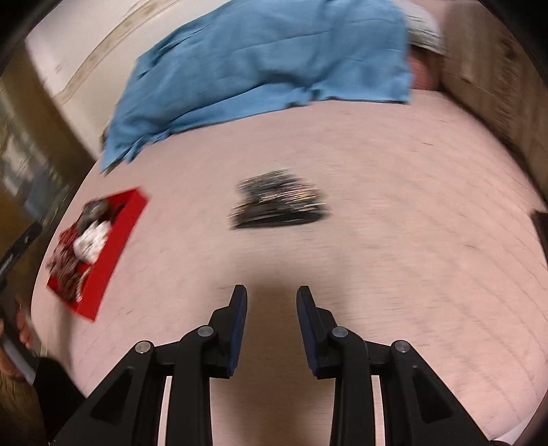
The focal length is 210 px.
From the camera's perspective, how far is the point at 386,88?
32.4 cm

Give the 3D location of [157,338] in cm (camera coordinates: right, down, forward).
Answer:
(-11.6, 10.3, 17.5)

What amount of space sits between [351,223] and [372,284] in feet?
0.22

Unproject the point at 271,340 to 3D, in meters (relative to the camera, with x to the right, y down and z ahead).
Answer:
(0.000, 0.083, 0.155)

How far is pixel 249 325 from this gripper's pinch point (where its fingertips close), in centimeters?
5.7

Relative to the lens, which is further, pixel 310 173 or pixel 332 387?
pixel 310 173

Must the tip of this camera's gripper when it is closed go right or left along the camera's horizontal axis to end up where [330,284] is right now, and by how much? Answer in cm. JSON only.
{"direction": "right", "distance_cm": 4.9}

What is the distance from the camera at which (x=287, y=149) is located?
11.69 inches

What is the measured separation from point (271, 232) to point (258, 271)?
1.77 inches

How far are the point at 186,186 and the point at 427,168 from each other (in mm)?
357

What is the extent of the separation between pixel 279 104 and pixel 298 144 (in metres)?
0.19

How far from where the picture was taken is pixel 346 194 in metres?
0.22

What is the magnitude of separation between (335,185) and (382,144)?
0.11 metres

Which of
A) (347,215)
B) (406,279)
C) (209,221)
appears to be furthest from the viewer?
(209,221)

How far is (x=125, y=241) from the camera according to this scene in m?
0.28

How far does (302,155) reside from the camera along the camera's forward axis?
10.96 inches

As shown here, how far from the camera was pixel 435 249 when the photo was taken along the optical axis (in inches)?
5.97

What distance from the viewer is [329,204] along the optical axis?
8.56 inches

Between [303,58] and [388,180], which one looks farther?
[303,58]

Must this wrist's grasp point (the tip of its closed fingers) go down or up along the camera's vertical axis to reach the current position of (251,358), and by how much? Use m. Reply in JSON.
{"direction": "down", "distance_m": 0.061}

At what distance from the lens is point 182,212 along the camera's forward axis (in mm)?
280

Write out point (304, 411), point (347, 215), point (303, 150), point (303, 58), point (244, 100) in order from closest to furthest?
point (304, 411) → point (347, 215) → point (303, 150) → point (303, 58) → point (244, 100)

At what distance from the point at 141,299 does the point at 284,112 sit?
1.370 ft

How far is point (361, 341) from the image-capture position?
6.9 centimetres

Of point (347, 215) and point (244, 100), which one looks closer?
point (347, 215)

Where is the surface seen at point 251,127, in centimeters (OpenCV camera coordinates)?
(-3.7, -21.5, 37.4)

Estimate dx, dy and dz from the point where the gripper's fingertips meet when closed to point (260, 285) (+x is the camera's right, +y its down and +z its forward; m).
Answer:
(-0.010, 0.007, 0.057)
